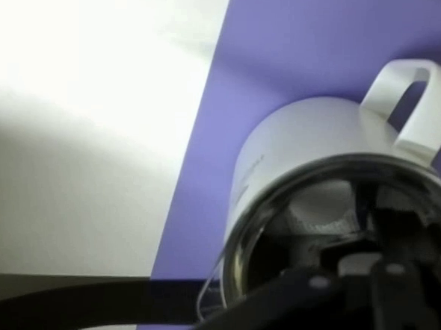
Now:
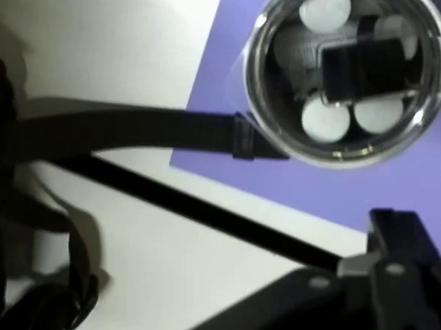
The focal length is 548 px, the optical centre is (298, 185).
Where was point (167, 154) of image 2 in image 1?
out of view
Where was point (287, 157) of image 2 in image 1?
hidden
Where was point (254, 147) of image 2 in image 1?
hidden
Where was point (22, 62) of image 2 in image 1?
out of view
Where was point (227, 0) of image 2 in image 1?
[195, 153]
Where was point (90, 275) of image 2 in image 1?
out of view
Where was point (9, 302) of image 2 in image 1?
out of view
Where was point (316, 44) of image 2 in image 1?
[313, 235]
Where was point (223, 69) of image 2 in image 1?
[195, 229]
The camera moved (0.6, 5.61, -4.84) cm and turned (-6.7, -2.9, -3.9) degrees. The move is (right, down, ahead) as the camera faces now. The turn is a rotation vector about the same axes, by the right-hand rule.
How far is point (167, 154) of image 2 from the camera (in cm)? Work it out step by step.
Same point in image 1: out of view, so can't triangulate
Estimated depth ~ 35.4 cm
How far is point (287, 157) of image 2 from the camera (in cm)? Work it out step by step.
Same point in image 1: hidden, so can't triangulate
Estimated depth ~ 34.8 cm
